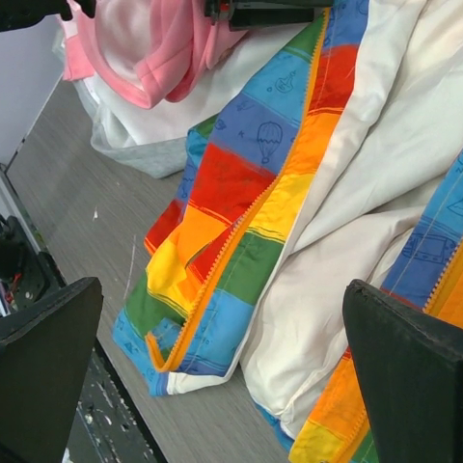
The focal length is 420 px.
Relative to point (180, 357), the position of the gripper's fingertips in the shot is higher.
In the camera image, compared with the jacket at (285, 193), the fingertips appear lower.
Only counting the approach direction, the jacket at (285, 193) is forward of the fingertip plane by 144mm.
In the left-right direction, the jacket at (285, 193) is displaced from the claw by 47mm to the right.
